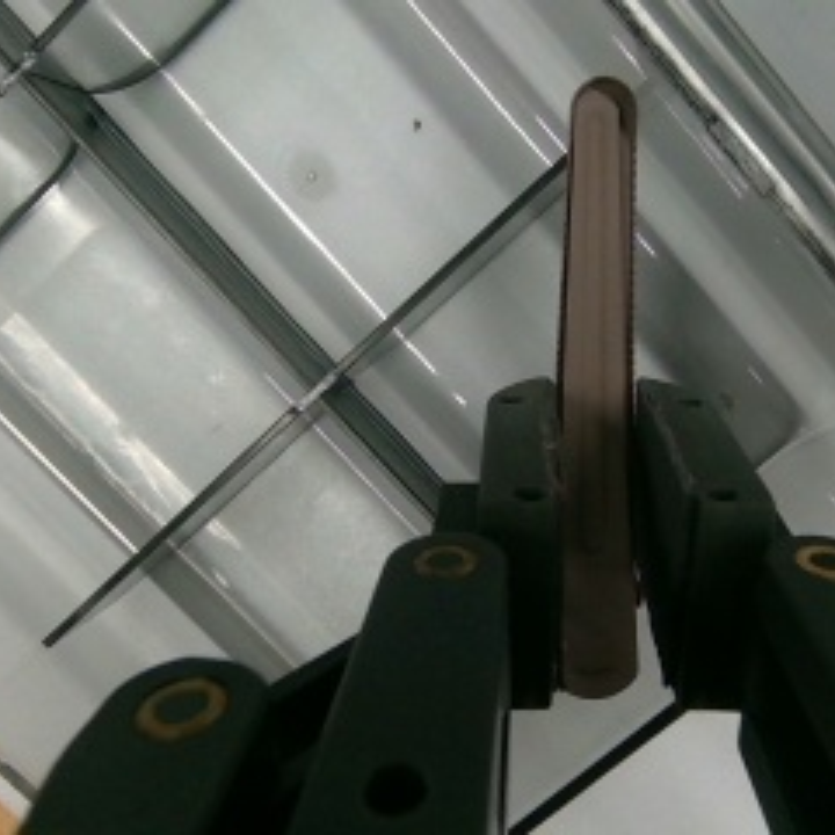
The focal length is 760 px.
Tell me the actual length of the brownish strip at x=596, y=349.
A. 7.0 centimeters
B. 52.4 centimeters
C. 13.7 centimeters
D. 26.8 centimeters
A. 7.0 centimeters
